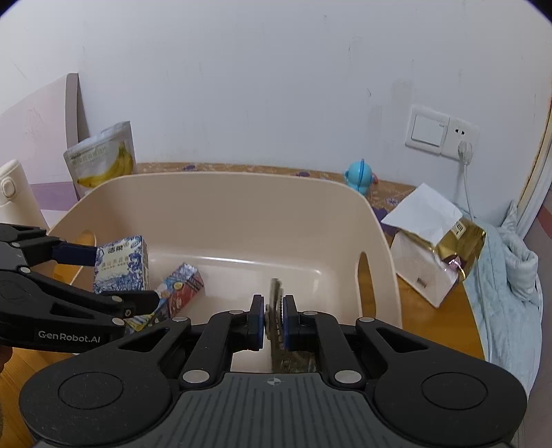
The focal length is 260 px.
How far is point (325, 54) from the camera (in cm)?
36.7
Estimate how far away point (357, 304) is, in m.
0.207
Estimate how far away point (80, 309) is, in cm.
9.7
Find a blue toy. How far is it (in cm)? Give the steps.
Location: (357, 176)
Endpoints: (348, 168), (372, 182)
Apparent size = sqrt((372 - 348)^2 + (182 - 168)^2) = 28 px
Physical size ≈ 4.8 cm
Distance from the camera = focal length * physical size / apparent size = 260 * 4.8 / 28 = 44.6 cm
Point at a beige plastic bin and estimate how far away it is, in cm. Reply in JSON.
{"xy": [246, 229], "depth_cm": 29.0}
